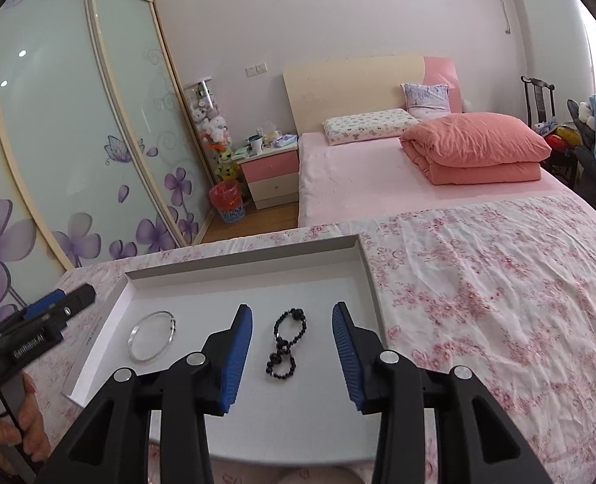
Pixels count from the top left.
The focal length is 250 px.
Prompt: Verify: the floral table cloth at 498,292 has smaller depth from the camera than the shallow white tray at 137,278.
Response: yes

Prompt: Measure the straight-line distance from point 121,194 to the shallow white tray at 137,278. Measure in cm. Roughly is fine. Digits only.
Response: 117

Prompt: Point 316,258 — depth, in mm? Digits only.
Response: 273

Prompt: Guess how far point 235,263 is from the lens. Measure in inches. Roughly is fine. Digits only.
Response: 11

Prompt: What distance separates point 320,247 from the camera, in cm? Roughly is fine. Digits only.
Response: 27

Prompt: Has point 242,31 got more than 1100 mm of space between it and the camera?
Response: yes

